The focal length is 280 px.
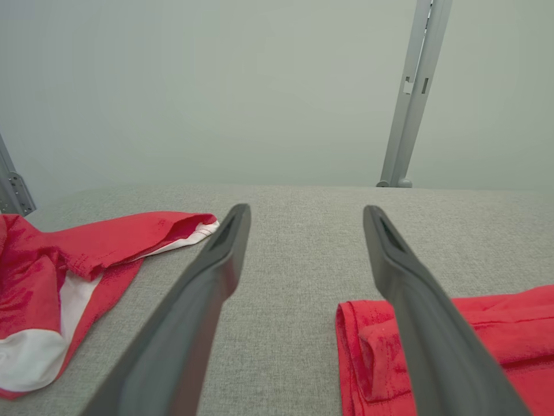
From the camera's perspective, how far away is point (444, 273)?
26.6cm

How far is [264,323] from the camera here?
224 mm

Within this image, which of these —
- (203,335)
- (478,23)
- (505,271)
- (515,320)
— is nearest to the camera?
(203,335)

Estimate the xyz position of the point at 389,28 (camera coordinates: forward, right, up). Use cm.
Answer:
(55.9, 23.7, 37.8)

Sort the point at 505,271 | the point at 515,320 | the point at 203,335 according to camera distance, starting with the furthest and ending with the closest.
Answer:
1. the point at 505,271
2. the point at 515,320
3. the point at 203,335

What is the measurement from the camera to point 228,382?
0.189 metres

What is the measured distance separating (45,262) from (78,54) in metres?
0.577

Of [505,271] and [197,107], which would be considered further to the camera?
[197,107]

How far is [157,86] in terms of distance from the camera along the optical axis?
63.3 centimetres

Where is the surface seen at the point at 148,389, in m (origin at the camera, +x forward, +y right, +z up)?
(0.054, -0.024, -0.034)

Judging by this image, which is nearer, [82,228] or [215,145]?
[82,228]

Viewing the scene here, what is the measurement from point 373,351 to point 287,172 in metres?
0.603

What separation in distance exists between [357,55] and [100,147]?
652 millimetres

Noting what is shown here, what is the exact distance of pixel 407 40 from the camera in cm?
56.9

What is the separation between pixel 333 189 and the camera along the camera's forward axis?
1.403ft

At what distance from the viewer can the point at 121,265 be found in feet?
0.870

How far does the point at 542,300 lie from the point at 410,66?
0.557m

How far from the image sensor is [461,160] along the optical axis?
0.716m

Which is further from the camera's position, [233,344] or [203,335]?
[233,344]

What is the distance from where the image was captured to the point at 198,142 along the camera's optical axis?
699 millimetres

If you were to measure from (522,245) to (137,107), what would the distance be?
29.74 inches

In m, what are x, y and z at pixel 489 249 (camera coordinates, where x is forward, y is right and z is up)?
(0.295, 0.235, -0.046)

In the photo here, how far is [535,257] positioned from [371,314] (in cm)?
23.2
